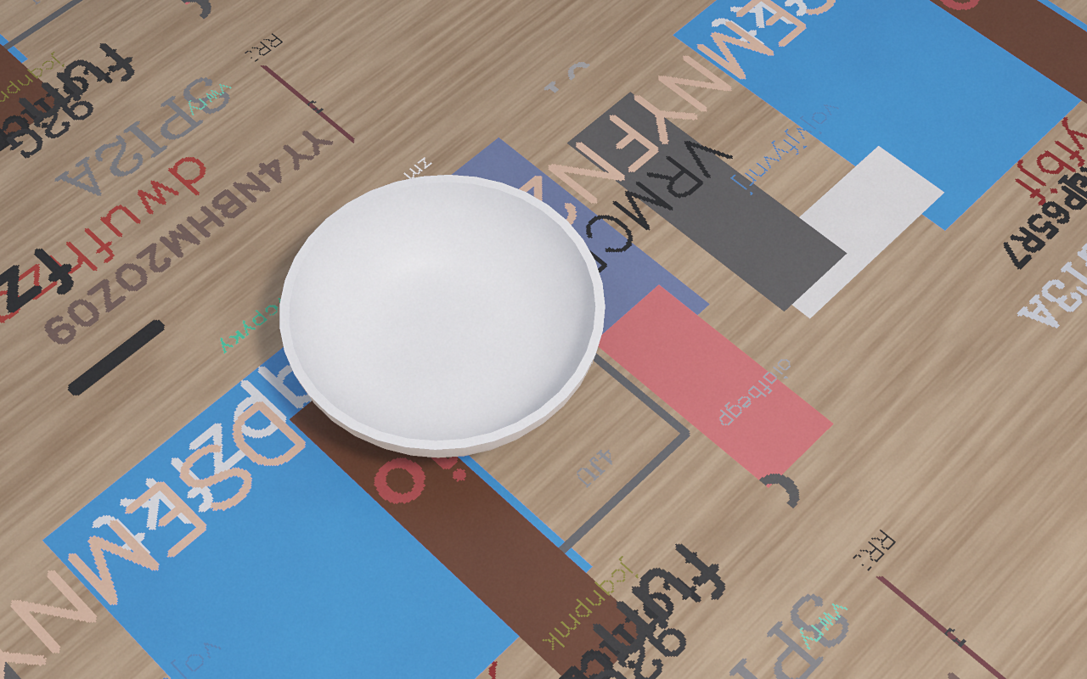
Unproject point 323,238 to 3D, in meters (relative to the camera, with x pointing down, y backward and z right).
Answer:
(-0.033, -0.533, -0.072)

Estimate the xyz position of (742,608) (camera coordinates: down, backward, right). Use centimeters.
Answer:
(8.1, -49.8, 6.0)

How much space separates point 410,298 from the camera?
0.551 m

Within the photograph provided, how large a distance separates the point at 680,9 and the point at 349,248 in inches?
6.69

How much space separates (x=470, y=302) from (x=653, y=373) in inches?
2.59

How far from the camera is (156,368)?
0.542 m

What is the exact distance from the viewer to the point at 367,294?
54.8 cm

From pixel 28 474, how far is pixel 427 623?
0.453ft

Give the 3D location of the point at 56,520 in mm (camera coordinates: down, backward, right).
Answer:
(57, -513, -152)

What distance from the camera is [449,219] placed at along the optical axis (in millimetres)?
552

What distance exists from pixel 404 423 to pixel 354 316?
0.144 feet

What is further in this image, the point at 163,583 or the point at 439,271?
the point at 439,271

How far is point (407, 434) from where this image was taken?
1.701ft

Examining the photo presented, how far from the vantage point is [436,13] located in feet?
2.043

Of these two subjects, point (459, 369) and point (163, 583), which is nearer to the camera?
point (163, 583)

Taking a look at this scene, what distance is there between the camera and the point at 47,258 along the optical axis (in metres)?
0.564

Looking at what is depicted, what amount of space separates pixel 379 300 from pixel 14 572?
0.144 meters

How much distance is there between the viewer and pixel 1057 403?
0.535 meters

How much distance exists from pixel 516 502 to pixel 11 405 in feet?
0.552

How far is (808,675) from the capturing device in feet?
1.597
